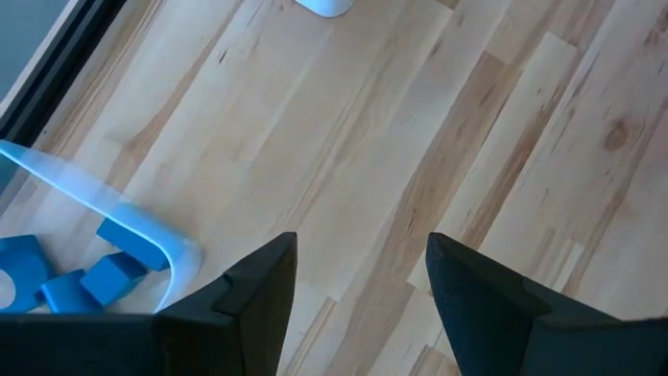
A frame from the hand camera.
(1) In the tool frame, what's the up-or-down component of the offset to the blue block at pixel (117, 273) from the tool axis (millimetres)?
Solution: down by 101
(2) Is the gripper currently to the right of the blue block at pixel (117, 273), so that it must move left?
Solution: yes
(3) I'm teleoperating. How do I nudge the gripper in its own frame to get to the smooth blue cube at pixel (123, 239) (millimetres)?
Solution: left by 188, down by 79 and forward by 153
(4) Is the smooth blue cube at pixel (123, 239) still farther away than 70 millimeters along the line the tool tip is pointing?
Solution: yes
